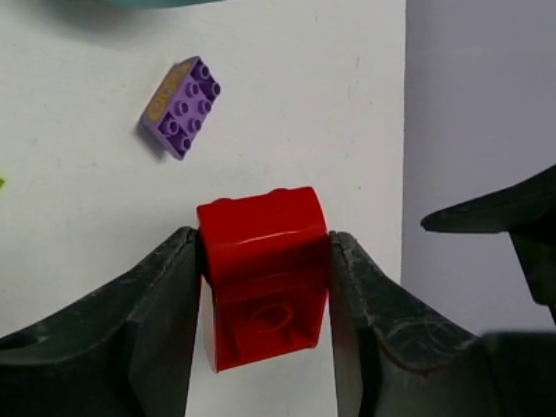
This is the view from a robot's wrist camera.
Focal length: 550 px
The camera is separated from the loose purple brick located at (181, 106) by 34.3 centimeters.
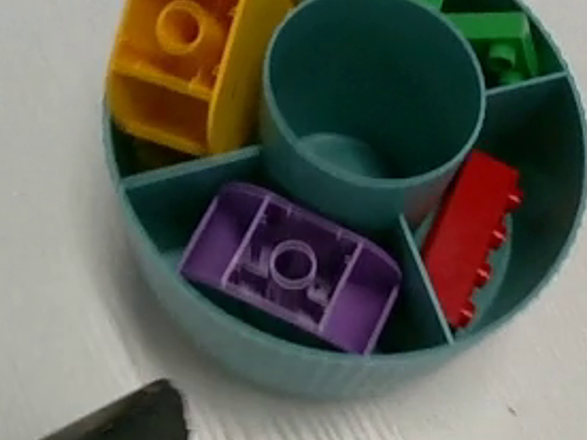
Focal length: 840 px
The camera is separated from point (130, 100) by 23.8 centimeters.
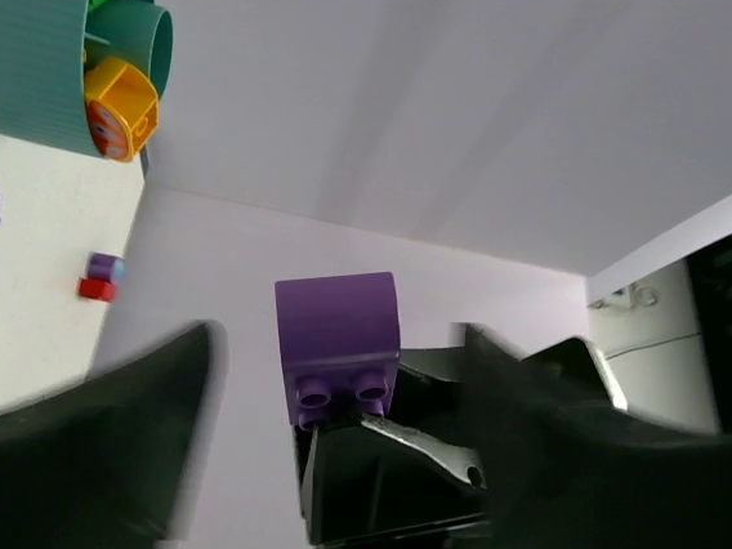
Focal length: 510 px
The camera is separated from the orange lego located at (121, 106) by 29.4 centimeters.
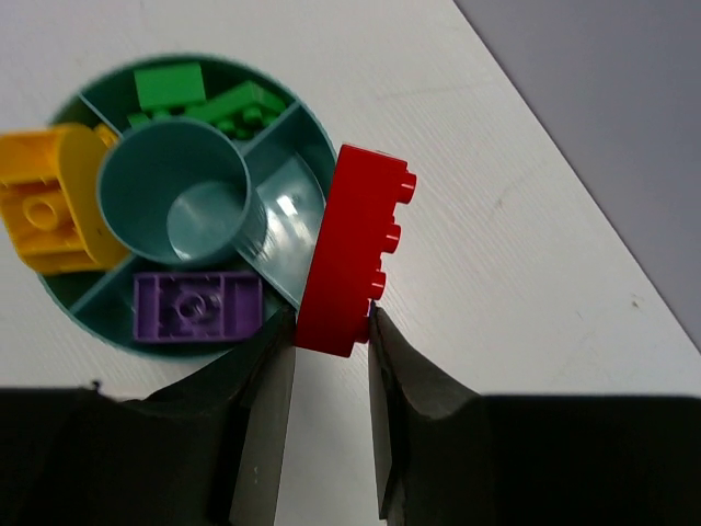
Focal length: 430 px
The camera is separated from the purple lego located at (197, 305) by 20.4 centimeters.
